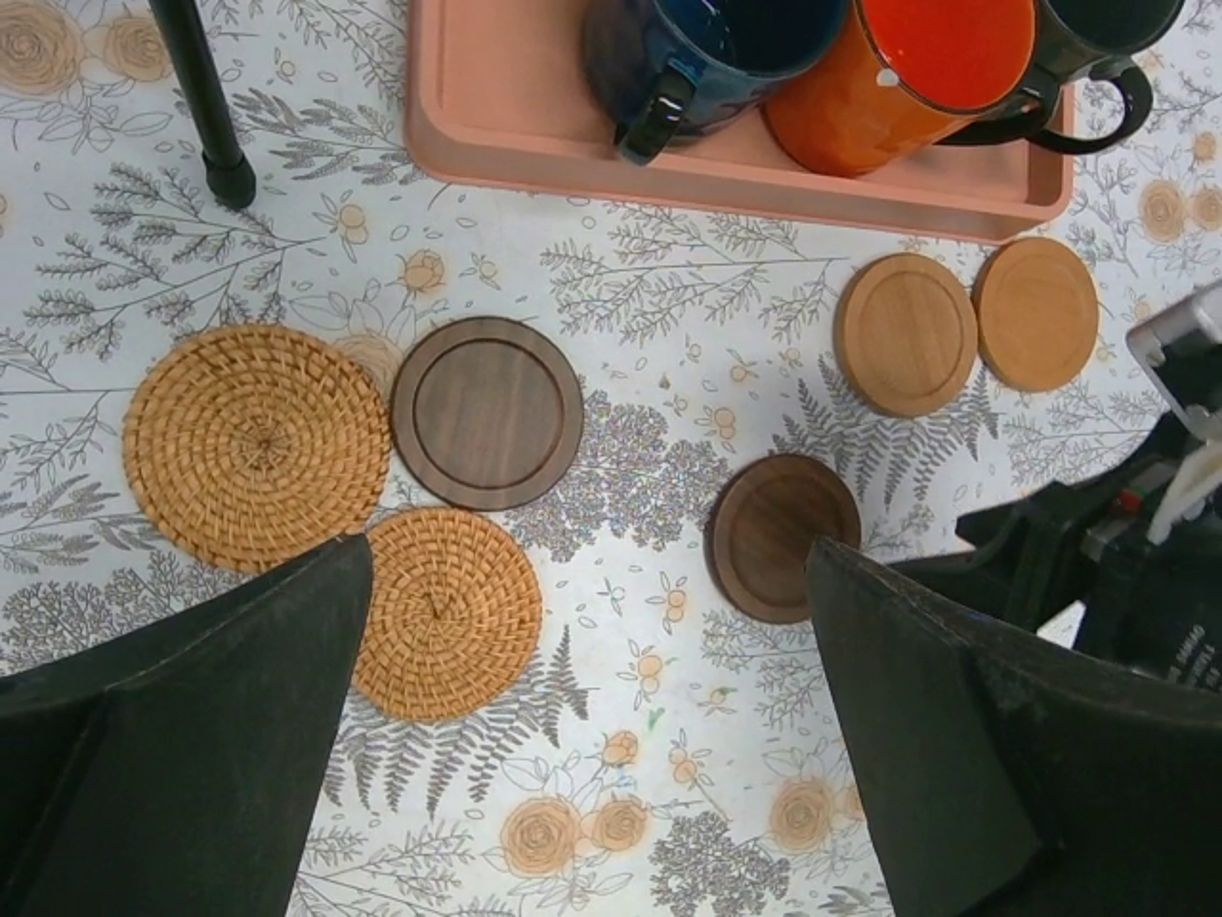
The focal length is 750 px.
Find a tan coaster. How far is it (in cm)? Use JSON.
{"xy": [1037, 300], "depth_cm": 43.4}
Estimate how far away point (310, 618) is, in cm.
12.0
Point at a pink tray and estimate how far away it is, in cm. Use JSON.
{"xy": [503, 113], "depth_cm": 33.7}
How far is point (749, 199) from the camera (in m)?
0.372
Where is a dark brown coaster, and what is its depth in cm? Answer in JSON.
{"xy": [485, 409], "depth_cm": 34.7}
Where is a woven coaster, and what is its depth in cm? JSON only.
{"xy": [256, 434], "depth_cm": 32.0}
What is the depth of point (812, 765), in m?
0.410
